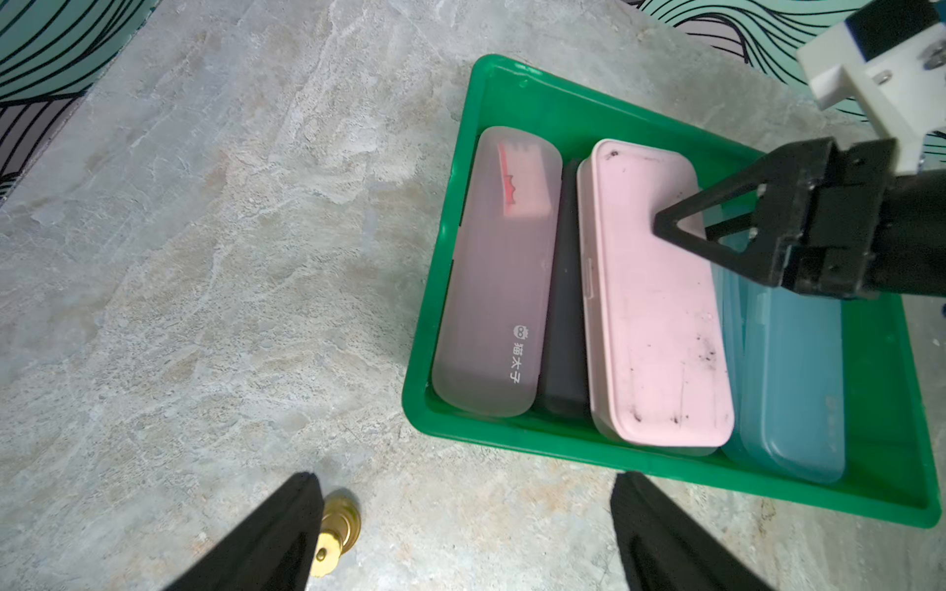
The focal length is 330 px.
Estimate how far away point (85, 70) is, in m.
0.245
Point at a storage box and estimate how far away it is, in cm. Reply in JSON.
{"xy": [511, 440], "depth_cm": 17.8}
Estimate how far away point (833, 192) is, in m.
0.171
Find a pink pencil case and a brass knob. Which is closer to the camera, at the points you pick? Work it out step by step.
Pink pencil case: at (656, 328), depth ≈ 22.4 cm
Brass knob: at (335, 532), depth ≈ 17.3 cm
Compare the depths: 17.3 < 22.4
Closer: brass knob
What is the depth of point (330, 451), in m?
0.214
